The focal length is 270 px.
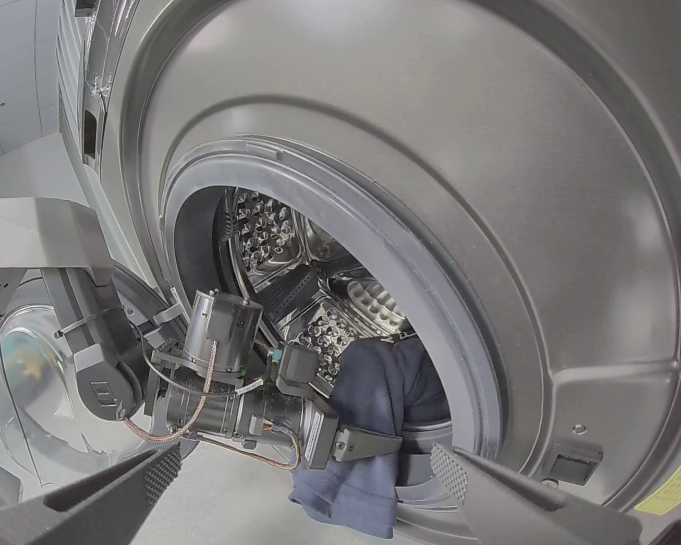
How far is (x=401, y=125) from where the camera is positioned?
0.074m

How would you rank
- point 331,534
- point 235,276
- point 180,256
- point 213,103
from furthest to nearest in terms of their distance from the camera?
point 331,534 > point 235,276 > point 180,256 > point 213,103

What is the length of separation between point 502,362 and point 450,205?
0.186 feet

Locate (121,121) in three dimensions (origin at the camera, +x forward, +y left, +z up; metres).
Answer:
(0.162, 0.168, 0.129)

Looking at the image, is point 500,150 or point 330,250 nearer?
point 500,150

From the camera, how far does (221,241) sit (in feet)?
0.937

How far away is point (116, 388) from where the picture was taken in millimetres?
148

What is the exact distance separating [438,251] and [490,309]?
25 mm

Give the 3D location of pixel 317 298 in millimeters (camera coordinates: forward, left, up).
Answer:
(579, 49, -54)

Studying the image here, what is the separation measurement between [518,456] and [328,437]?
5.17 inches

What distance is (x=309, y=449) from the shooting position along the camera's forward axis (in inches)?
7.02

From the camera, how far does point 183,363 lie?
0.171m

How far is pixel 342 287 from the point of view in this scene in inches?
22.68

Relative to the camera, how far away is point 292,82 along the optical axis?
85 millimetres

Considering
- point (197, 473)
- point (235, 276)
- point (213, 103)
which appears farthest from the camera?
point (197, 473)

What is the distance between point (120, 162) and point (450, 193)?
278 mm

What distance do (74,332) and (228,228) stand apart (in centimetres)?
17.4

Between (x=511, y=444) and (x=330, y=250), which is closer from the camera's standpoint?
(x=511, y=444)

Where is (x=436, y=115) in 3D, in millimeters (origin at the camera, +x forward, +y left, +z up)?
(66, -26, 41)

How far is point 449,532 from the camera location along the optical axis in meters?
0.160

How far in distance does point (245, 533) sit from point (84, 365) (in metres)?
0.575

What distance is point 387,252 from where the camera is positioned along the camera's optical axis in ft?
0.303

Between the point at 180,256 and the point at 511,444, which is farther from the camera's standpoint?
the point at 180,256
